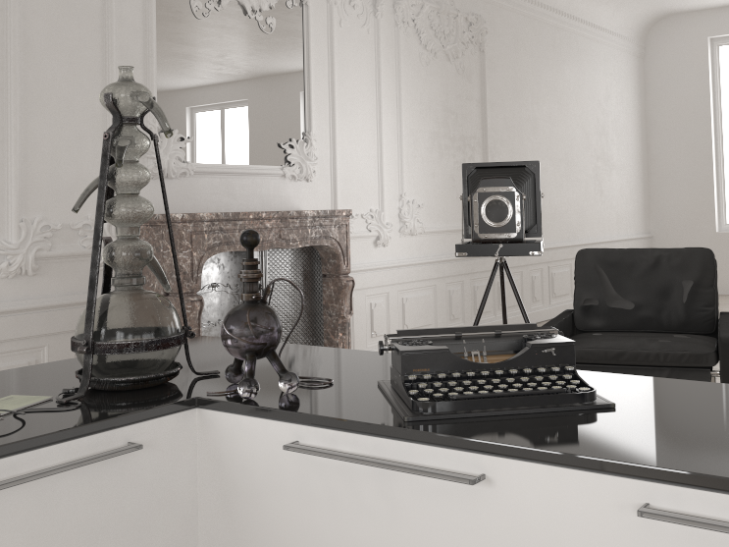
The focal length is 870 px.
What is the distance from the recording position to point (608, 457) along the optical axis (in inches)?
47.2

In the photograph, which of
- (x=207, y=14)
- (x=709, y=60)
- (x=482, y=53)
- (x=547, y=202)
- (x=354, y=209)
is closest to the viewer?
(x=207, y=14)

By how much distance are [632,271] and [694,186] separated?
714 centimetres

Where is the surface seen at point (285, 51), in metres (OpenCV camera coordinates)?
(-0.57, -1.58, 6.07)

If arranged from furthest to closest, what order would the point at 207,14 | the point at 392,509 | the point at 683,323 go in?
1. the point at 207,14
2. the point at 683,323
3. the point at 392,509

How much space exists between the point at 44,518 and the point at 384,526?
54 centimetres

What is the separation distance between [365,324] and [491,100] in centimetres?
288

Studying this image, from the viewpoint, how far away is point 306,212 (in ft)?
18.3

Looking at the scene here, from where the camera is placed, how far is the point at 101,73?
4894 millimetres

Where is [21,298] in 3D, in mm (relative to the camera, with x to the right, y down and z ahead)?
(-1767, 119, 4592)

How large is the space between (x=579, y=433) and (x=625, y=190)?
10462 millimetres

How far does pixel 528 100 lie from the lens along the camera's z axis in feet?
29.6

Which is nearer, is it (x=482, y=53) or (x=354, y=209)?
(x=354, y=209)

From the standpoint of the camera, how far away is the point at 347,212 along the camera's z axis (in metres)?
5.91

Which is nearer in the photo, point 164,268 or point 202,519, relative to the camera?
point 202,519

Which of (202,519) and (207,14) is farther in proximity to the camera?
(207,14)

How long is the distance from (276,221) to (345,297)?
84 centimetres

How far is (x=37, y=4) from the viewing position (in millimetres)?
4563

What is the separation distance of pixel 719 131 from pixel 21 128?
9.56 meters

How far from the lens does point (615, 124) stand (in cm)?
1096

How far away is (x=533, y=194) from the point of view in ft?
18.2

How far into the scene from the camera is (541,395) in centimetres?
147

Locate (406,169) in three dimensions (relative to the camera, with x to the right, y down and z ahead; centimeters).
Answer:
(36, -88, 728)
